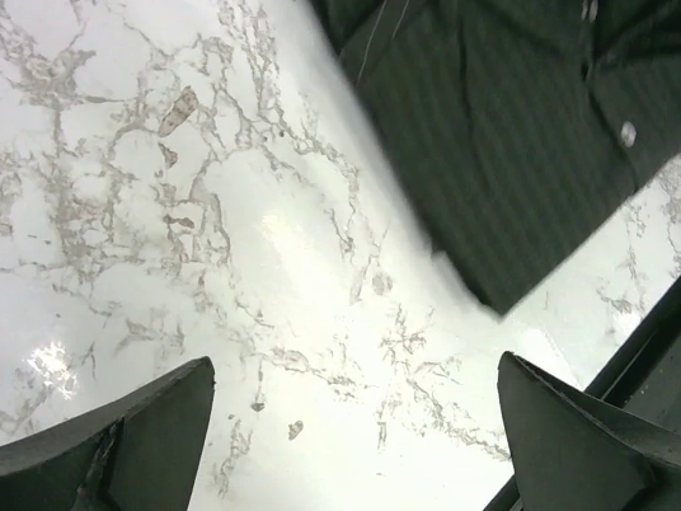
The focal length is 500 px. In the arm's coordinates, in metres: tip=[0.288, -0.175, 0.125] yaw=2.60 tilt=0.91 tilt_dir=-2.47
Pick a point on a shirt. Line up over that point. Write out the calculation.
Shirt: pixel (525, 115)
Spot straight below the gripper: (264, 334)
Offset right in the picture ~ 0.145 m
Offset up in the picture ~ 0.121 m
Picture right, in the arm's axes = (cos(yaw), sin(yaw)) = (cos(2.60), sin(2.60)) = (-0.857, 0.516)
Picture up, in the arm's axes = (-sin(yaw), cos(yaw)) = (-0.516, -0.857)
Move = offset right * picture right + offset up * picture up = 0.145 * (-0.857, 0.516) + 0.121 * (-0.516, -0.857) = (-0.187, -0.029) m
New position = tip + move = (0.288, -0.175) + (-0.187, -0.029) = (0.101, -0.204) m
Length of the move = sqrt((-0.187)**2 + (-0.029)**2) = 0.189 m
Lined up before moving (within 0.02 m)? 0.189 >= 0.02, so no
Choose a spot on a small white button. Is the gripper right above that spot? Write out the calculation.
Small white button: pixel (627, 132)
Spot straight below the gripper: (264, 334)
Offset right in the picture ~ 0.230 m
Offset up in the picture ~ 0.122 m
Picture right, in the arm's axes = (cos(yaw), sin(yaw)) = (cos(2.60), sin(2.60)) = (-0.857, 0.516)
Picture up, in the arm's axes = (-sin(yaw), cos(yaw)) = (-0.516, -0.857)
Move = offset right * picture right + offset up * picture up = 0.230 * (-0.857, 0.516) + 0.122 * (-0.516, -0.857) = (-0.260, 0.014) m
New position = tip + move = (0.288, -0.175) + (-0.260, 0.014) = (0.028, -0.161) m
Length of the move = sqrt((-0.260)**2 + 0.014**2) = 0.260 m
Lined up (within 0.02 m)? 0.260 >= 0.02, so no
